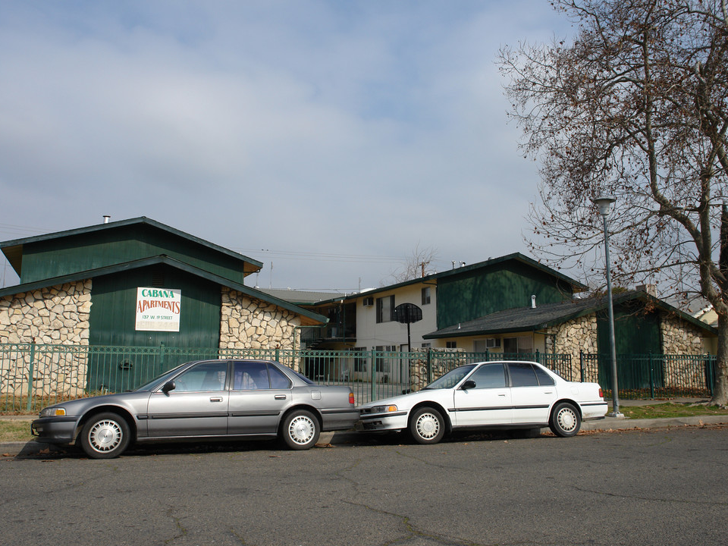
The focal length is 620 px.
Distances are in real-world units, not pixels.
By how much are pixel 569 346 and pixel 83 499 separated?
20994 millimetres

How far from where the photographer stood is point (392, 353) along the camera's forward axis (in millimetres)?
15411

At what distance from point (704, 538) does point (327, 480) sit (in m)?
4.05

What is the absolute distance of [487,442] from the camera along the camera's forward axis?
38.6 ft

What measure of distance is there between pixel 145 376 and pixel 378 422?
10048mm

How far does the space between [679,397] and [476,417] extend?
13.3m

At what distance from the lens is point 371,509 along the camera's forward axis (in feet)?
19.7

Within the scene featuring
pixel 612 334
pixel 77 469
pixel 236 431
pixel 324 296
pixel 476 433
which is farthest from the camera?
pixel 324 296

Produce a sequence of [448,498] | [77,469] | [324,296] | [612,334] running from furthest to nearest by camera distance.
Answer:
1. [324,296]
2. [612,334]
3. [77,469]
4. [448,498]

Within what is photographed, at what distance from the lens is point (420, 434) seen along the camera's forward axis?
11.3 meters

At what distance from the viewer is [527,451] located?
10246 millimetres

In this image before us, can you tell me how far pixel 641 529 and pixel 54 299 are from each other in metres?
17.7

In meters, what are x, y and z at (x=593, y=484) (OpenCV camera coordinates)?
(2.70, 2.49, 7.33)

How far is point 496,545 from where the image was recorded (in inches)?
191

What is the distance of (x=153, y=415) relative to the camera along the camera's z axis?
9.43m

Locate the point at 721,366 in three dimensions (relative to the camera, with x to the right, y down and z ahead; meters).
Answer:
(10.15, 2.66, 17.78)

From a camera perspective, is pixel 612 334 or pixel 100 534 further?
pixel 612 334

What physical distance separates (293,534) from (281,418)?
5.21 meters

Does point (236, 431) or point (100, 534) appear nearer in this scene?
point (100, 534)

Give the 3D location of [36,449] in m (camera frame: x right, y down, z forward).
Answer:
(-5.34, 2.87, 9.92)

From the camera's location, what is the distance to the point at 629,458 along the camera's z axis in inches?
372

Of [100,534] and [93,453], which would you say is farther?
[93,453]

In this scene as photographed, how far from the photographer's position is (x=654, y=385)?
78.9ft
